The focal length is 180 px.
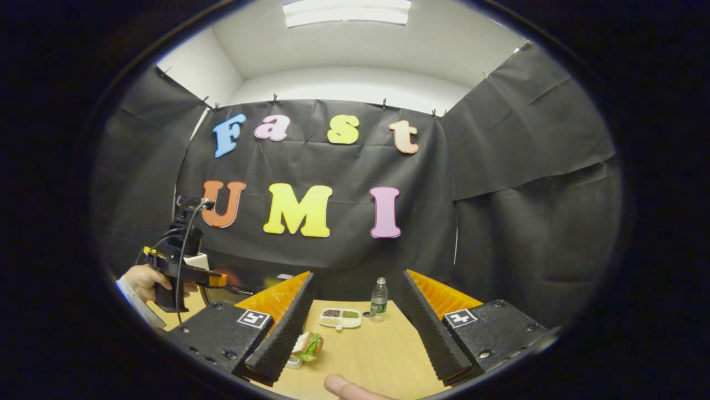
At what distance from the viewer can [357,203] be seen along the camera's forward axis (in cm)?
98.6

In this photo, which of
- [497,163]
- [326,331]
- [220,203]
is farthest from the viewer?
[220,203]

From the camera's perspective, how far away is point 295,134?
103.2cm

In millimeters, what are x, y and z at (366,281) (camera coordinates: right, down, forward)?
(47, 481, 893)

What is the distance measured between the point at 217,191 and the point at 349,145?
906mm

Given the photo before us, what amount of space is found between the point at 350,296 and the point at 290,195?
721 millimetres

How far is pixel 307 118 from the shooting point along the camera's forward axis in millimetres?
1069

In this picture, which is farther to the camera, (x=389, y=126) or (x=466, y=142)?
(x=389, y=126)

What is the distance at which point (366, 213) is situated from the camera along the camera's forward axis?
96.4 cm

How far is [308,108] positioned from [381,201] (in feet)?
3.00

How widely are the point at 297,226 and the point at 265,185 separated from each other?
0.34 meters

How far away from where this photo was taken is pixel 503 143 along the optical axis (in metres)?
0.60

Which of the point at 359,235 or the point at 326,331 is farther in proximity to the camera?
the point at 359,235

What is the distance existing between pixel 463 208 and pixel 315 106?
124.3 cm

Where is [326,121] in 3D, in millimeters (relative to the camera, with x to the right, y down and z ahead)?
(-213, -630, 1083)

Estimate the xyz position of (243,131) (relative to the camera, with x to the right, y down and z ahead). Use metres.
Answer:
(-0.788, -0.562, 0.954)

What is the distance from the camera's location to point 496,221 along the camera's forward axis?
0.65 m

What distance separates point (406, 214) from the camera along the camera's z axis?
0.98 meters

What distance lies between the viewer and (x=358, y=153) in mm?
1062

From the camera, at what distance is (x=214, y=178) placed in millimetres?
861

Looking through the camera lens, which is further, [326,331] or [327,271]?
[327,271]

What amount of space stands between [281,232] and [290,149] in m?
0.57

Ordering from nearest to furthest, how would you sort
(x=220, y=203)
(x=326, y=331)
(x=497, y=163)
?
(x=326, y=331)
(x=497, y=163)
(x=220, y=203)
